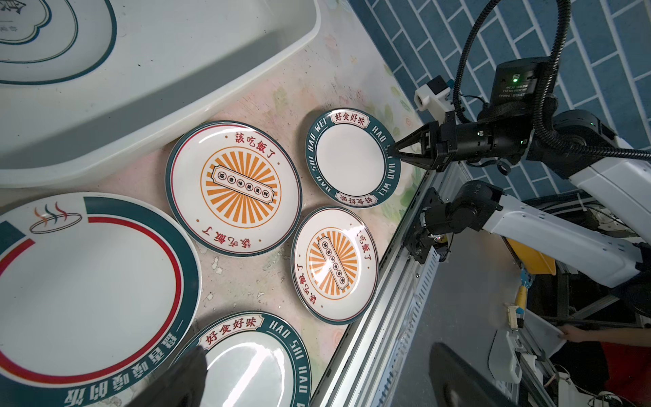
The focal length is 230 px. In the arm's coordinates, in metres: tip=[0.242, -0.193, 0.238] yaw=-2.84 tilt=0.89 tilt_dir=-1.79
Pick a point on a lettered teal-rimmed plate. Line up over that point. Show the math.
Lettered teal-rimmed plate: at (353, 168)
Spot straight below the gripper: (215, 312)
Gap right in the image ~ 0.227 m
Gap up in the image ~ 0.241 m
Image right, in the arm's axes = (cos(yaw), sin(yaw)) = (cos(-2.84), sin(-2.84)) = (-0.955, -0.297)
Image up, in the arm's axes = (-sin(yaw), cos(yaw)) = (0.297, -0.955)
Move = gap right * image right + gap up * image up = 0.227 * (-0.955, -0.297) + 0.241 * (0.297, -0.955) = (-0.145, -0.298) m
Goal = tip + move = (0.242, -0.193) + (-0.145, -0.298) = (0.097, -0.491) m
Distance to move = sqrt((-0.145)**2 + (-0.298)**2) = 0.331 m
Already lined up (within 0.02 m)? 0.331 >= 0.02, so no
